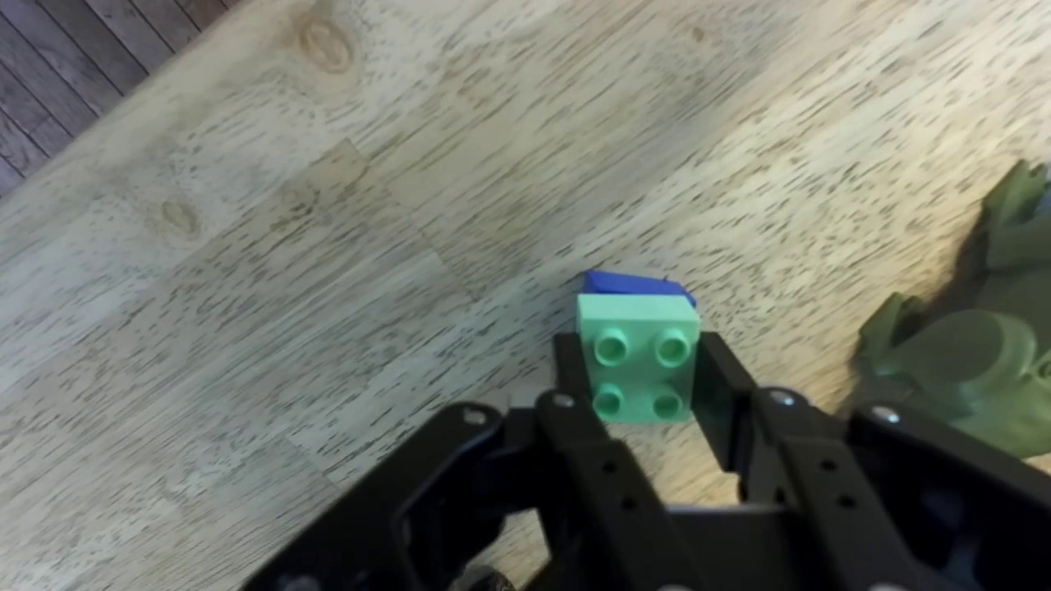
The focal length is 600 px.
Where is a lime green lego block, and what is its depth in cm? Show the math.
Pixel: (640, 373)
Edges: (639, 295), (639, 422)
Size in the image = 422 - 295 = 127 px
Actual size ≈ 3.5 cm
Distance from the camera = focal length * actual size / size in the image = 600 * 3.5 / 127 = 16.5 cm
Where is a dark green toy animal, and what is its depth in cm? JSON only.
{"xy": [970, 360], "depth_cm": 17.0}
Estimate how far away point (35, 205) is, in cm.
17.5
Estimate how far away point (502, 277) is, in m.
0.190
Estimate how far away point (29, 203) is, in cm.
17.5
